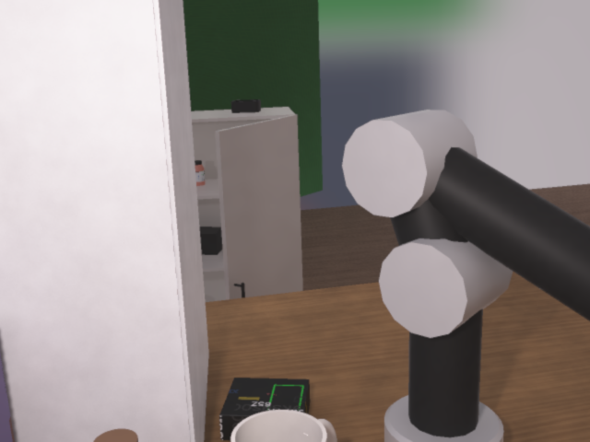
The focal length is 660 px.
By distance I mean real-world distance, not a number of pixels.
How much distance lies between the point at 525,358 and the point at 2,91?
2.142 feet

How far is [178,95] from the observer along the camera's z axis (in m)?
0.590

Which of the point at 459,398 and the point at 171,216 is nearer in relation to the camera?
the point at 171,216

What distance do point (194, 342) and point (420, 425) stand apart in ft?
0.724

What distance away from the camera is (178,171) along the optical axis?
21.32 inches

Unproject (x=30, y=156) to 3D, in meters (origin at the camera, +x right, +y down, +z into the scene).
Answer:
(-0.192, -0.047, 0.471)

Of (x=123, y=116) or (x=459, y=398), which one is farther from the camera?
(x=459, y=398)

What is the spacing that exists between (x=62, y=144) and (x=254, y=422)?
0.256 meters

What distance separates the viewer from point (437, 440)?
1.927 ft

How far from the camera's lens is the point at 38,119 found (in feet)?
1.527

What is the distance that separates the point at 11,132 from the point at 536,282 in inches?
16.51

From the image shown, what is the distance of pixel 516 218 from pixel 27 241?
37.8 cm

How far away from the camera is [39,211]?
1.581ft

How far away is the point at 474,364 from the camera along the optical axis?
0.582 m

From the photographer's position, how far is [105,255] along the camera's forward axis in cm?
49.5

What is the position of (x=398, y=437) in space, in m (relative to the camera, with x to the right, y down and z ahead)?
(0.094, 0.197, 0.597)

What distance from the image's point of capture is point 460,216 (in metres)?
0.543

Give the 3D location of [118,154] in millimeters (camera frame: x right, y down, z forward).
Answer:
(-129, -49, 477)

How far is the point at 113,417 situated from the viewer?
1.739 feet

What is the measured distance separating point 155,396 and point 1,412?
0.116 metres
